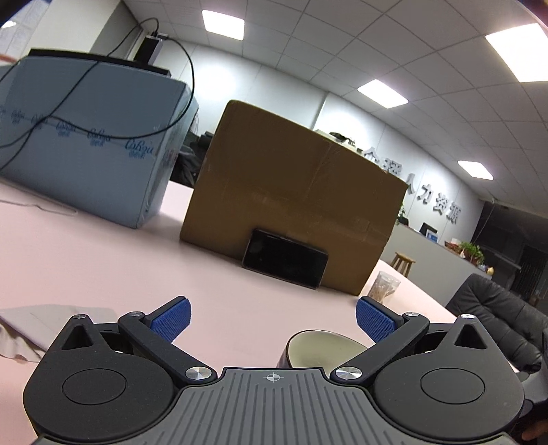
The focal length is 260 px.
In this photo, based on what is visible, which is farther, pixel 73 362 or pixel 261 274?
pixel 261 274

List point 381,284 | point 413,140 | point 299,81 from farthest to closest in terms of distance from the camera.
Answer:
point 413,140 > point 299,81 > point 381,284

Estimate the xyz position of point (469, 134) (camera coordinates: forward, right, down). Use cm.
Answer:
(268.9, 284.8, -149.1)

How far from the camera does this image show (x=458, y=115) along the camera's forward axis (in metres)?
2.433

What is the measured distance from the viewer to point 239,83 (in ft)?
11.878

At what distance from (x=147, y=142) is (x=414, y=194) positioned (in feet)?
16.991

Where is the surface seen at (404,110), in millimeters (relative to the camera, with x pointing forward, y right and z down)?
(3205, 1996, -1948)

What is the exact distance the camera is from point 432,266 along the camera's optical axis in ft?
10.466

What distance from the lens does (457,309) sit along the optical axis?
166.5 centimetres

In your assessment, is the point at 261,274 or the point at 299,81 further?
the point at 299,81

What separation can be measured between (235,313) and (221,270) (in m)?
0.125

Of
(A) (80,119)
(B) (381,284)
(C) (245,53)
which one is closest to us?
(A) (80,119)

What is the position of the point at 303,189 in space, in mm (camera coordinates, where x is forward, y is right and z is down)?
(488, 57, -92)

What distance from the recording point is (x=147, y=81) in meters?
0.355

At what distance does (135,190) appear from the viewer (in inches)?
16.17

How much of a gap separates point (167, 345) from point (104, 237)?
37.1 cm

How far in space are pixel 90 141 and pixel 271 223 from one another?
39.2 cm

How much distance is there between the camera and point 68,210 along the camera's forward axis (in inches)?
14.35

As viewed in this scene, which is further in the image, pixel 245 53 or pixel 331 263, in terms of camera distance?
pixel 245 53

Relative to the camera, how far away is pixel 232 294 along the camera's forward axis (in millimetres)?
368

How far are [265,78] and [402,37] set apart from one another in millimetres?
2530

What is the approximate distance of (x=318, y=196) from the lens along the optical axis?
0.497 m

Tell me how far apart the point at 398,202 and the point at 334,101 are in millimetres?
4129
